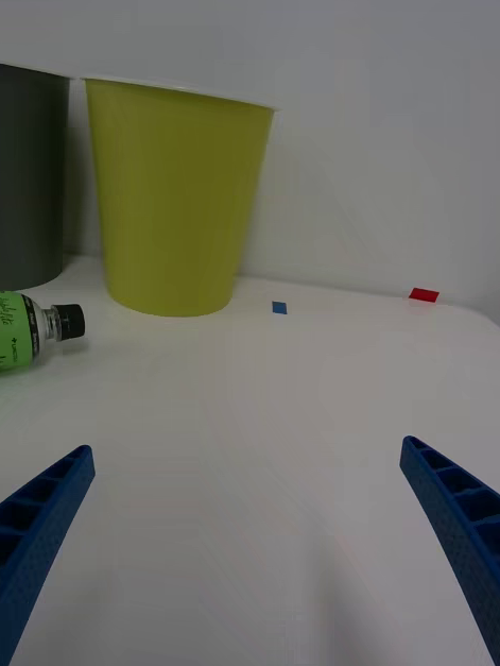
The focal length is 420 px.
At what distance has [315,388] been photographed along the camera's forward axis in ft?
1.298

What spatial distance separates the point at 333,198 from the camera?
585 mm

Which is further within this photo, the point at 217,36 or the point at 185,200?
the point at 217,36

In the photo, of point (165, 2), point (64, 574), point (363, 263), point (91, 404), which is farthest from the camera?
point (363, 263)

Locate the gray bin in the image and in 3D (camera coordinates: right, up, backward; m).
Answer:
[27,183], at (-0.236, 0.159, -0.435)

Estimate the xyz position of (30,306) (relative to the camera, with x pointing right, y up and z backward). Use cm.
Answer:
(-17.7, 2.1, -33.2)

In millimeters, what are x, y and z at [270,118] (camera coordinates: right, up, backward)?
(21, 220, -424)

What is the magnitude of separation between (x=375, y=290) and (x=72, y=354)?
466 millimetres

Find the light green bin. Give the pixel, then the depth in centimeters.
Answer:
(174, 193), 40.5 centimeters

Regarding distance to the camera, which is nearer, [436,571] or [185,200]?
[436,571]

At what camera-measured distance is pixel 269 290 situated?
23.81 inches

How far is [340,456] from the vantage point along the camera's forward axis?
0.316 m

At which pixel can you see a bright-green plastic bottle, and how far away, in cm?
(27, 328), 32.4 cm

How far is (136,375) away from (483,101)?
21.43 inches

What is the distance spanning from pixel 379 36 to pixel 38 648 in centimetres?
62.5

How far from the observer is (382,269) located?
64.4 cm

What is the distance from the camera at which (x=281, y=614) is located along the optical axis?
0.679 feet

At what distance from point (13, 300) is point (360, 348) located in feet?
1.166

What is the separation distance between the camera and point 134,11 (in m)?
0.470

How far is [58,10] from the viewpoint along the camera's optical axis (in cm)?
47.0
